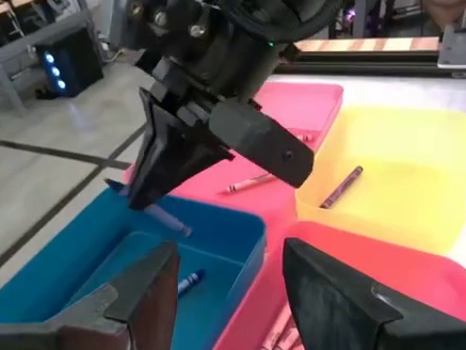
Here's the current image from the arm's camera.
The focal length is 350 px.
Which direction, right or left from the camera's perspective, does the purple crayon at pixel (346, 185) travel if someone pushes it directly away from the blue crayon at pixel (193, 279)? right
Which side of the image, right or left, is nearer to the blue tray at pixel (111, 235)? left
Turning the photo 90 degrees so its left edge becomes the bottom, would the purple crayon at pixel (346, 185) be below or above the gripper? above
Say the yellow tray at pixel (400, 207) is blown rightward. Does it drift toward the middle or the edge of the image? the edge
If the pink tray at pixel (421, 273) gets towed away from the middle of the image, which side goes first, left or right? right
